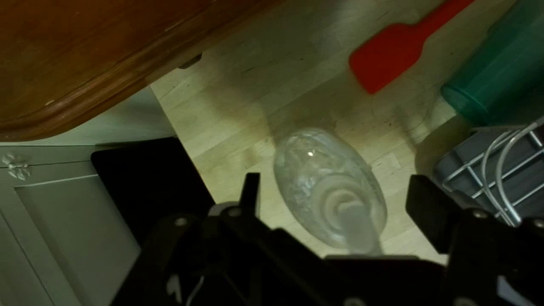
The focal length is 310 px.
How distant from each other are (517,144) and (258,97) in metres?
0.291

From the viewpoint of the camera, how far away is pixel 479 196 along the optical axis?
1.091 feet

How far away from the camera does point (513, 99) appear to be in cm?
31.9

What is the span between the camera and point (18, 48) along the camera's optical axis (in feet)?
0.811

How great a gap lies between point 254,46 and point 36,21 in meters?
0.221

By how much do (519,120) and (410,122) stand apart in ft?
0.370

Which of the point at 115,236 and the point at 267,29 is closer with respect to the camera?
the point at 267,29

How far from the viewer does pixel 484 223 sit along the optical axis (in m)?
0.113

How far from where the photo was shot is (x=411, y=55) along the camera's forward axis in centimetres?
37.2

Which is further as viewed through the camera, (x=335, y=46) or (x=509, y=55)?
(x=335, y=46)

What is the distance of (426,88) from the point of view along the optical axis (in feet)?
1.243

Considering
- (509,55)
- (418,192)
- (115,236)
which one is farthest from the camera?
(115,236)

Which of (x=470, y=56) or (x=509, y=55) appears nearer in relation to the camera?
(x=509, y=55)

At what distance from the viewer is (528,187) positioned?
33.1cm

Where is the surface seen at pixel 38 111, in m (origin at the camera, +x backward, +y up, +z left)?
(-0.251, 0.035, 0.190)

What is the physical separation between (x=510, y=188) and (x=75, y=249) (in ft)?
2.485

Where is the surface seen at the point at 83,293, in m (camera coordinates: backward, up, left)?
(-0.617, -0.275, 0.376)

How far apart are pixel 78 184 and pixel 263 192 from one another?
58.6 cm

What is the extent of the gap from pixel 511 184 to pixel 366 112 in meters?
0.171

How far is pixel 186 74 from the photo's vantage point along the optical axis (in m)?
0.402

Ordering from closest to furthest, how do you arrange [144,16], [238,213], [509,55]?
[238,213] < [144,16] < [509,55]

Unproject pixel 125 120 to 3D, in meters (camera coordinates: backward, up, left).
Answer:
(-0.854, 0.094, 0.407)

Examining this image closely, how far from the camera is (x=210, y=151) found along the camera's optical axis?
0.404 m
